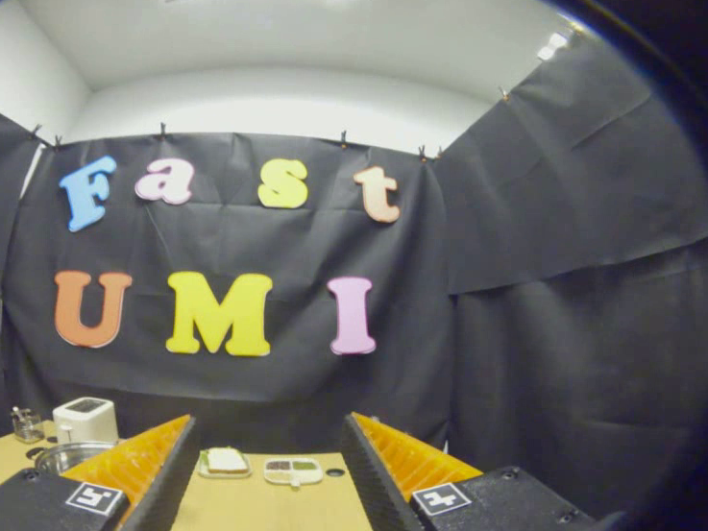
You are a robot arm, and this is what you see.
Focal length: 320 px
Compute the norm of the vector from the spot at pixel (x=193, y=271) to the spot at pixel (x=78, y=241).
A. 49.2 cm
B. 23.9 cm
-> A
Using depth, how far is the spot at pixel (x=161, y=513) from the spot at pixel (x=223, y=87)?
A. 220.5 cm
B. 383.0 cm
-> A
If I'm looking through this camera, how far away is the spot at pixel (x=78, y=241)?
A. 153.6 cm
B. 80.4 cm
-> B
